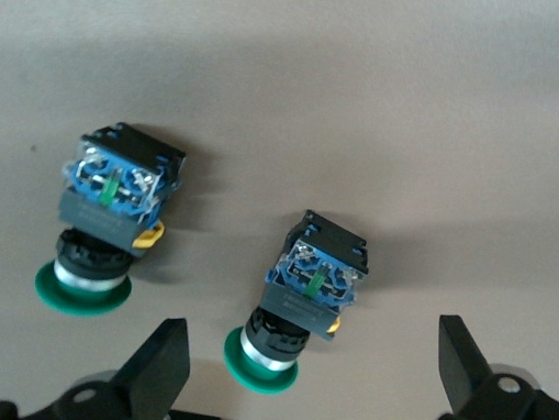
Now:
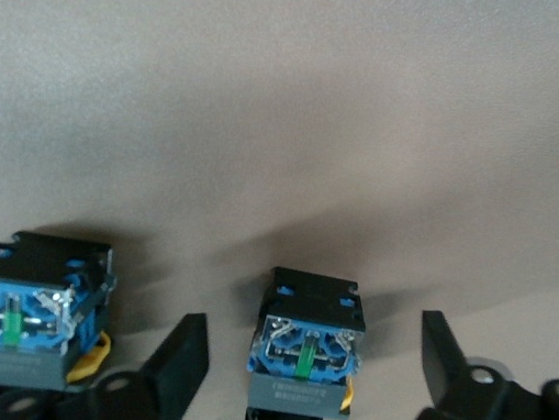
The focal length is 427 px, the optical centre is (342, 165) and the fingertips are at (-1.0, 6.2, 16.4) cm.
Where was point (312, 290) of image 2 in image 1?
[333, 234]
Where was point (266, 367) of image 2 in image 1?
[284, 280]
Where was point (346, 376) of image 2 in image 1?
[340, 306]
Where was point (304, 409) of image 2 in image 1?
[301, 322]
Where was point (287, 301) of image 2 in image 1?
[313, 235]
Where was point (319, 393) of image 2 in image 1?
[317, 312]
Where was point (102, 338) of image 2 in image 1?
[158, 224]
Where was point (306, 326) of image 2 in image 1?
[324, 257]
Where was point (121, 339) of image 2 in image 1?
[169, 230]
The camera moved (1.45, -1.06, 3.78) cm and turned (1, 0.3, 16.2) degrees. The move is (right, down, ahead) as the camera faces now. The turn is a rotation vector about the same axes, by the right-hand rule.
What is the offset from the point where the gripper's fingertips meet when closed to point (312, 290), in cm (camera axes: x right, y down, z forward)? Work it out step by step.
Same point in image 1: (333, 234)
Lens distortion: small
With the camera's turn undone = (333, 234) rotated by (-1, -0.3, -16.2) degrees = (351, 242)
Parallax in y = 242 − 290 = -48 px
Pixels from centre = 242 − 165 = 77 px
Depth = (focal length × move down − pixels from centre × move ahead) / parallax = (427 × (-1.06) − 77 × 3.78) / (-48) = (-452.62 − 291.06) / (-48) = -743.68 / (-48) = 15.5 cm
Right of the camera = (x − centre x) × depth / focal length = (312 − 342) × 15.5 / 427 = -1.1 cm
Down from the camera = (y − centre y) × depth / focal length = (290 − 165) × 15.5 / 427 = 4.5 cm
Offset = (right, down, depth) − fingertips = (-1.1, 4.5, 15.5) − (-1.0, 6.2, 16.4) = (-0.1, -1.7, -0.9) cm
Between the fingers? maybe
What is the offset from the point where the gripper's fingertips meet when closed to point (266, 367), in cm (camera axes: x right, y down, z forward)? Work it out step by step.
Same point in image 1: (284, 280)
Lens distortion: small
With the camera's turn undone = (284, 280) rotated by (-1, -0.3, -16.2) degrees = (317, 300)
Parallax in y = 300 − 367 = -67 px
Pixels from centre = 300 − 165 = 135 px
Depth = (focal length × move down − pixels from centre × move ahead) / parallax = (427 × (-1.06) − 135 × 3.78) / (-67) = (-452.62 − 510.3) / (-67) = -962.92 / (-67) = 14.4 cm
Right of the camera = (x − centre x) × depth / focal length = (266 − 342) × 14.4 / 427 = -2.6 cm
Down from the camera = (y − centre y) × depth / focal length = (367 − 165) × 14.4 / 427 = 6.8 cm
Offset = (right, down, depth) − fingertips = (-2.6, 6.8, 14.4) − (-1.0, 6.2, 16.4) = (-1.6, 0.6, -2.0) cm
Between the fingers? yes
